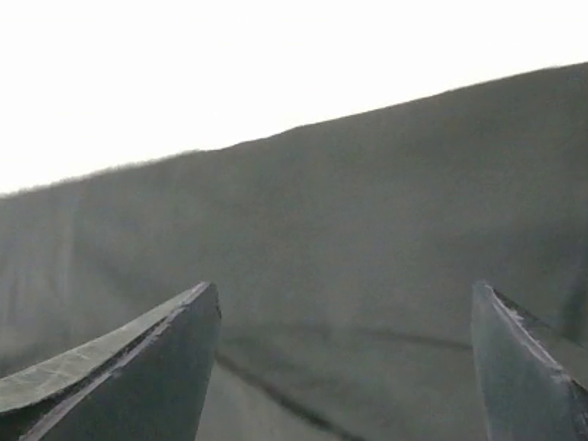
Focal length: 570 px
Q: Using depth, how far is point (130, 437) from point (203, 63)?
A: 197 millimetres
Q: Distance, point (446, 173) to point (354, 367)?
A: 95 millimetres
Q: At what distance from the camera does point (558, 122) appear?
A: 195 millimetres
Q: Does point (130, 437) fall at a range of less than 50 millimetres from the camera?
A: no
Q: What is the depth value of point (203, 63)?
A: 263 millimetres
